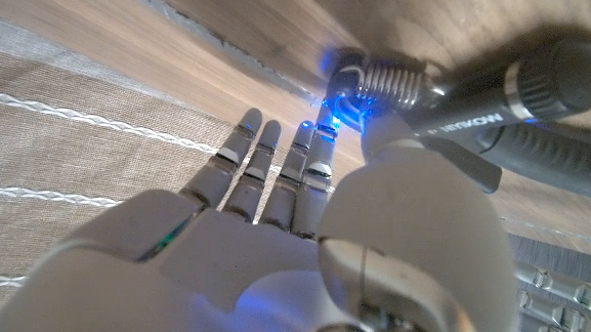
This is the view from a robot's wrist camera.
Can u tell how long the metal spring @ <390, 83> is
(Unit: centimetres) -> 2.6 cm
